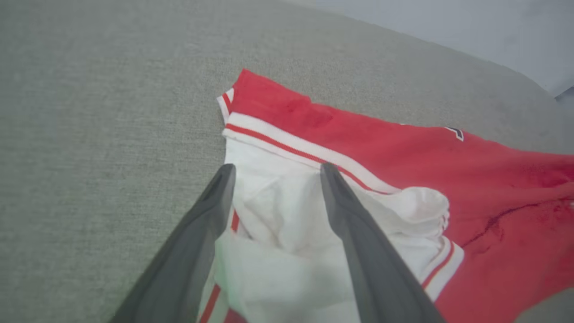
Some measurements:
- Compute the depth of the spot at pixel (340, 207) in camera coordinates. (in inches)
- Its depth is about 3.1 inches.
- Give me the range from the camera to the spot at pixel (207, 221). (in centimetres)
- Around 7.2 centimetres.
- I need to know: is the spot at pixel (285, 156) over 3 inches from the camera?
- Yes
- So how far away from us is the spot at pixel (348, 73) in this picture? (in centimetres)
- About 24.0 centimetres from the camera.
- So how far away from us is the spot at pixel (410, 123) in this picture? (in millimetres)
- 218 millimetres or so.
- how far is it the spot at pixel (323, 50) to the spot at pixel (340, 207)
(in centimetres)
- Looks like 22.8 centimetres.
